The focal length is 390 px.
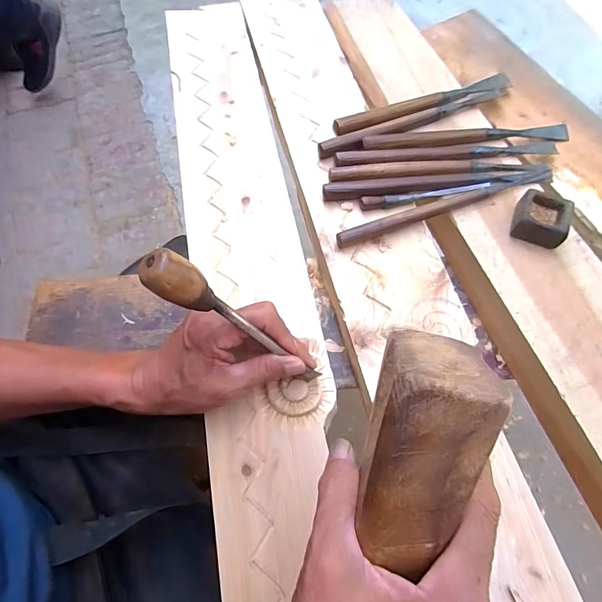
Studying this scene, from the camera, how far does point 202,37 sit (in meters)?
0.57

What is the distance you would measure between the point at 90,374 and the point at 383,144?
1.261 ft

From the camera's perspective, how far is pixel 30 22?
1.19m

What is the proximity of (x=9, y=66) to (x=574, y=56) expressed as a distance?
6.754 ft

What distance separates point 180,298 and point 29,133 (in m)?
1.55

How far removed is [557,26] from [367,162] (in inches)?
60.08

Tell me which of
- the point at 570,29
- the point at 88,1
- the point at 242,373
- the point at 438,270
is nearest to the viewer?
the point at 242,373

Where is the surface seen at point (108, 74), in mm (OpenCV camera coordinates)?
(-710, -834, 1446)

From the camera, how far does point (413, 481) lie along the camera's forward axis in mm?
163

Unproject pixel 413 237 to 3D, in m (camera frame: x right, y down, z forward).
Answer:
(0.123, -0.069, 0.427)

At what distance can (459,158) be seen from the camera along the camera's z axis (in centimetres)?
45.5

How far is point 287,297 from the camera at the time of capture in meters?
0.42

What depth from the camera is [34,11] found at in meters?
1.17

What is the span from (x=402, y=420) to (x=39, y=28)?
160.6 centimetres

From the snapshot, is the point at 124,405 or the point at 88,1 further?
the point at 88,1

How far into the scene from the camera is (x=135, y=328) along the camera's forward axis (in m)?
0.45

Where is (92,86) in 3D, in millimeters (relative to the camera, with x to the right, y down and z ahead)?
(-755, -779, 1425)

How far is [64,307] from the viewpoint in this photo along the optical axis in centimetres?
45.7

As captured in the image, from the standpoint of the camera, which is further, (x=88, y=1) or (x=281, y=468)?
(x=88, y=1)

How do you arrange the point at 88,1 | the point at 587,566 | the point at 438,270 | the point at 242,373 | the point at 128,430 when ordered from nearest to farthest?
the point at 242,373, the point at 438,270, the point at 128,430, the point at 587,566, the point at 88,1

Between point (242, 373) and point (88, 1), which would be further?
point (88, 1)

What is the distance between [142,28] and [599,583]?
216.7 centimetres

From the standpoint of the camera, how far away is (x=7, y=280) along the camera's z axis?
1.14m
